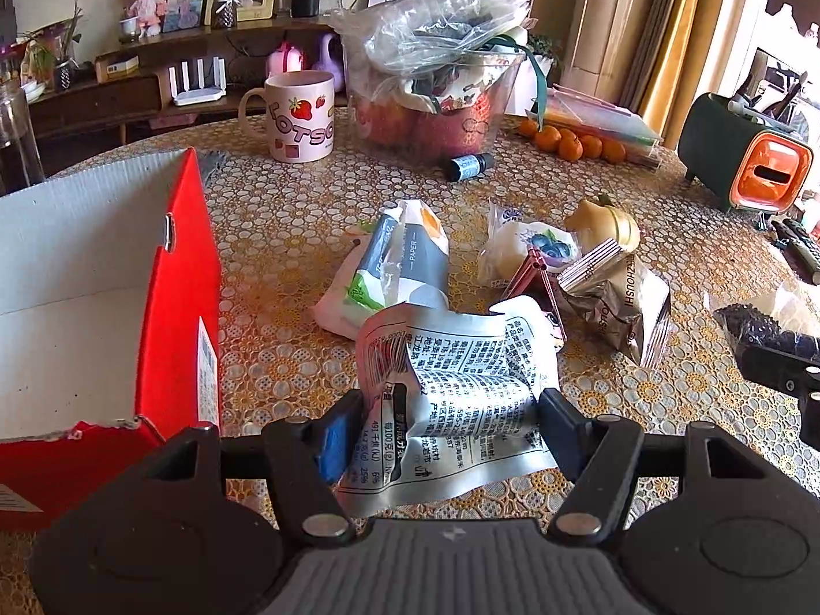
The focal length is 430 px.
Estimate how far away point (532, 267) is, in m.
0.261
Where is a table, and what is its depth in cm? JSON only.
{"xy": [283, 233], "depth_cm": 35.5}
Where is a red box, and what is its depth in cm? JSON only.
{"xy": [175, 302], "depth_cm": 16.8}
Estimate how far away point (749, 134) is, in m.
0.439
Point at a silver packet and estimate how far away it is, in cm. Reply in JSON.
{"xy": [457, 389], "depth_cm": 12.5}
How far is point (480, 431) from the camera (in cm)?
12.8
